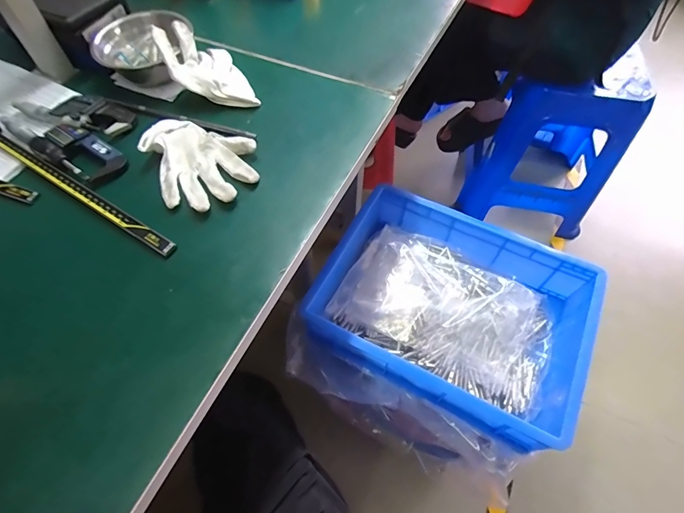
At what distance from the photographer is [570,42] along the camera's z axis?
852 mm

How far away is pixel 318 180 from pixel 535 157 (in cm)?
124.4

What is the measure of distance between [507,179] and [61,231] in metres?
1.093

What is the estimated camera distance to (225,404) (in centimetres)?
59.9

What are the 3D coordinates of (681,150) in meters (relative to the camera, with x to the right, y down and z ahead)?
(1.238, -0.389, 1.441)

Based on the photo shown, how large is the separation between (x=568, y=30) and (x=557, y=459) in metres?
1.009

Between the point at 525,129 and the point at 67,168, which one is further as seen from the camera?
the point at 525,129

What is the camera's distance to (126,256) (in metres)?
0.385

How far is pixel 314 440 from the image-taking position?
2.826ft

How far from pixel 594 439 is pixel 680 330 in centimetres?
38.5

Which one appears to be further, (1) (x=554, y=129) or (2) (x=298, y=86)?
(1) (x=554, y=129)

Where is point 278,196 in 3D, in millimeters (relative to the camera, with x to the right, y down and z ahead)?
(-70, -65, 420)

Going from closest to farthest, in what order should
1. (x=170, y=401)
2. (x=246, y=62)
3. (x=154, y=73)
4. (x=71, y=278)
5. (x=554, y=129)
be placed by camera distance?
(x=170, y=401)
(x=71, y=278)
(x=154, y=73)
(x=246, y=62)
(x=554, y=129)

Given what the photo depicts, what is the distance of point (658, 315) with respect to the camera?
41.89 inches

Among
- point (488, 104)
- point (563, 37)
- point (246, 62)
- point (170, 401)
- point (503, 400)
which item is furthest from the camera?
point (488, 104)

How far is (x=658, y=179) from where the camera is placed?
4.550 feet

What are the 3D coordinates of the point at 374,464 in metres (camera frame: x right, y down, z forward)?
(0.074, 0.480, 0.894)

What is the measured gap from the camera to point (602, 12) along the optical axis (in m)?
0.783

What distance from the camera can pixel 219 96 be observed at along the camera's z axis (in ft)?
1.576

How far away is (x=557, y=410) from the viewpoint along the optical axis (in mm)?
560

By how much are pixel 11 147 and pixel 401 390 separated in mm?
625

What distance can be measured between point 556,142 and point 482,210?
41.1 cm

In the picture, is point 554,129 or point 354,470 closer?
point 354,470
